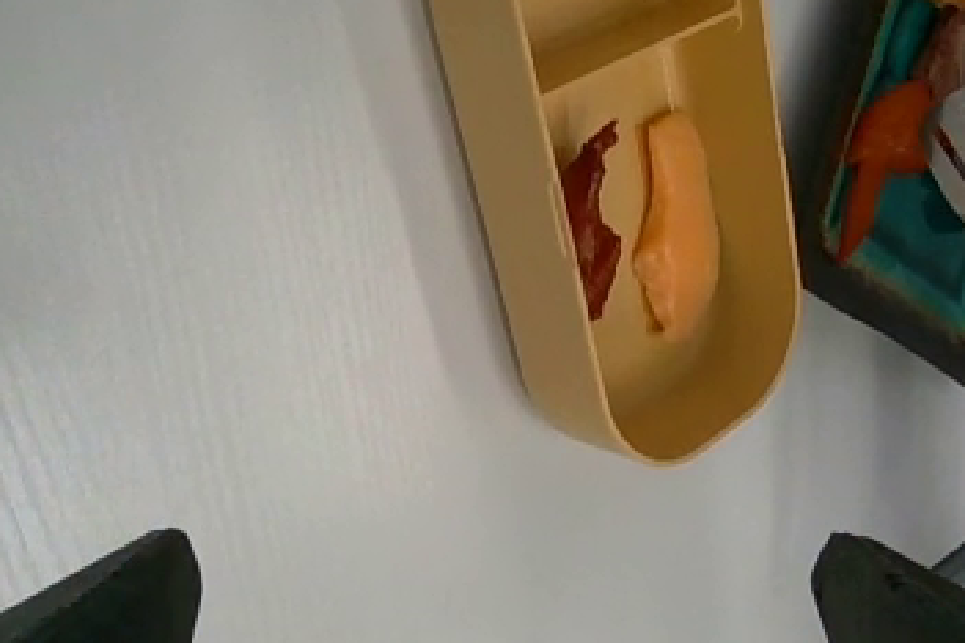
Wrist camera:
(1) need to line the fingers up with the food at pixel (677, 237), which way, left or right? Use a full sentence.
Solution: To bring the tool in line with the food at pixel (677, 237), nudge it right.
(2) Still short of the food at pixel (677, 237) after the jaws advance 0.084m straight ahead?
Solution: Yes.
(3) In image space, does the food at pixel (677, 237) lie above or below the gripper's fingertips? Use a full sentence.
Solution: The food at pixel (677, 237) appears above the gripper's fingertips in the image.
